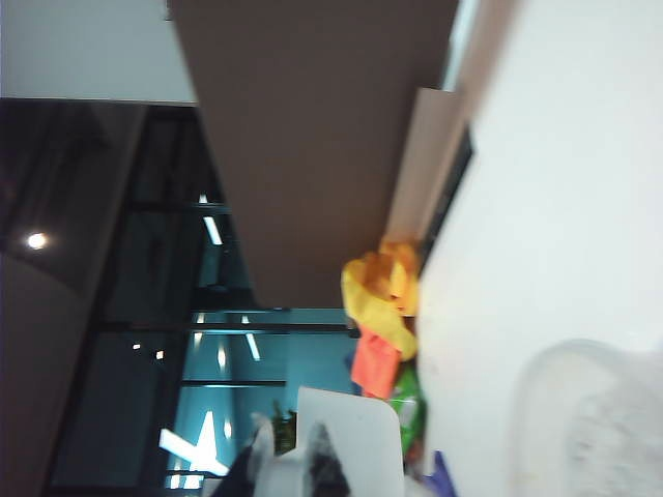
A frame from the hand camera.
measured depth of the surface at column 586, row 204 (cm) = 31.0
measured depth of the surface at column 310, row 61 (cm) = 57.8
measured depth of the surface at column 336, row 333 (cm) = 358.0
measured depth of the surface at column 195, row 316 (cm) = 503.5
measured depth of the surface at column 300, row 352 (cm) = 357.5
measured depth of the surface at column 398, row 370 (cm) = 84.9
